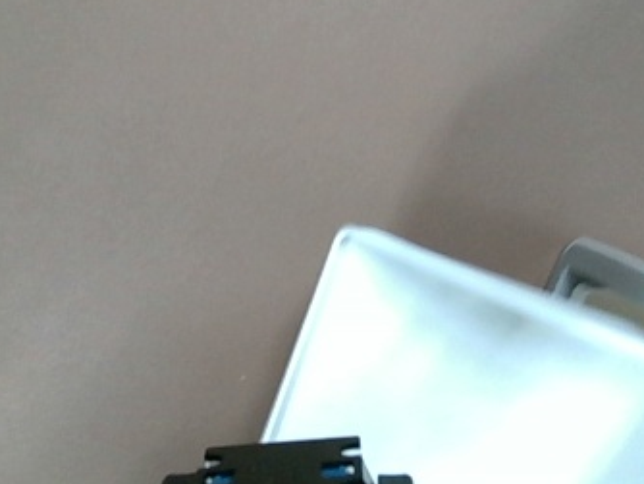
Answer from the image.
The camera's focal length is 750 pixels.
Pixel <234, 118> is at a depth of 30.9 cm.
Pixel <573, 465> is at a depth of 23.7 cm.
Pixel <268, 112> is at a depth of 30.9 cm.
Pixel <267, 288> is at a depth of 32.3 cm.
Pixel <268, 80> is at a depth of 30.6 cm.
Pixel <53, 299> is at a depth of 32.0 cm.
Judging by eye, pixel <637, 247> is 32.1 cm from the camera.
